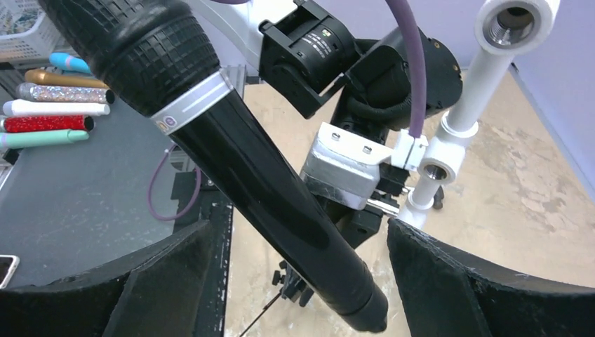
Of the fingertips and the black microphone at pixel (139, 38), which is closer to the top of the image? The black microphone at pixel (139, 38) is nearer the top of the image than the fingertips.
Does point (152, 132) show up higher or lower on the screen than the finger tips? In the photo, point (152, 132) appears higher than the finger tips.
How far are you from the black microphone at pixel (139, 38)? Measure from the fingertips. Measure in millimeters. The gap is 100 mm.
